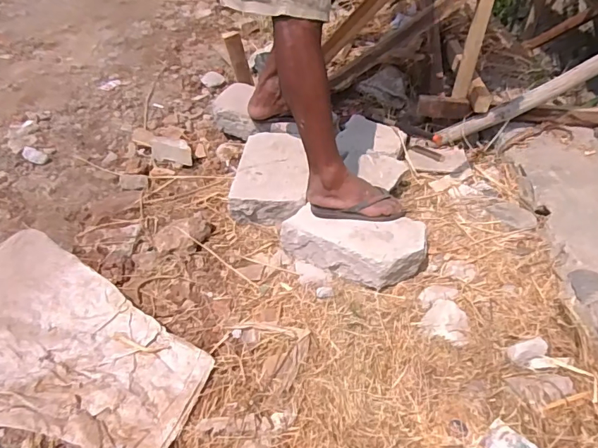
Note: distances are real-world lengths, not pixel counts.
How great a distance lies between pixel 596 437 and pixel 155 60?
7.288 ft

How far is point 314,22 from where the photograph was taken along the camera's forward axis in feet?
3.014

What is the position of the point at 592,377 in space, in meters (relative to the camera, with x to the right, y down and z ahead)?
(0.554, 0.290, 0.815)

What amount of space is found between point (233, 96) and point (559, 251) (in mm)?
1097

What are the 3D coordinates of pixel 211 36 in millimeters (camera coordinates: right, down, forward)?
(-464, -1002, 2391)

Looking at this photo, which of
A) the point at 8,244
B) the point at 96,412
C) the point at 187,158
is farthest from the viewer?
the point at 187,158

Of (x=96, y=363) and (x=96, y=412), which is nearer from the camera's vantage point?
(x=96, y=412)

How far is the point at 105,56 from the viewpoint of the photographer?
2.320m

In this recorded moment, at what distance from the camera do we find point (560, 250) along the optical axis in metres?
1.071

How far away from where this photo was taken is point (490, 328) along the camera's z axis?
924 mm

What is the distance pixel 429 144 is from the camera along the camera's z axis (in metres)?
1.530

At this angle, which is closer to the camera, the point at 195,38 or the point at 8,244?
the point at 8,244

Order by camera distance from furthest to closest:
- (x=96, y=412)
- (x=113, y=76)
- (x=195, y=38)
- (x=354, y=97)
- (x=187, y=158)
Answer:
(x=195, y=38), (x=113, y=76), (x=354, y=97), (x=187, y=158), (x=96, y=412)

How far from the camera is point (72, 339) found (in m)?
0.918

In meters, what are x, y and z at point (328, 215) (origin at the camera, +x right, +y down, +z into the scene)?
(0.073, -0.022, 1.089)

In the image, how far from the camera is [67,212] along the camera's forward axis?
128.4 cm

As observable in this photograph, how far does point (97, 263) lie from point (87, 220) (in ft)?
0.755

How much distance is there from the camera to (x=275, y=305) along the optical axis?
973 mm

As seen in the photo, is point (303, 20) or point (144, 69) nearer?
point (303, 20)

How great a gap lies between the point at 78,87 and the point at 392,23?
4.772ft

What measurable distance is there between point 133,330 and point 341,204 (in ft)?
1.752

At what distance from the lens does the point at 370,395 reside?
0.787 m

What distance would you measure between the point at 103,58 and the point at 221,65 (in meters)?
0.668
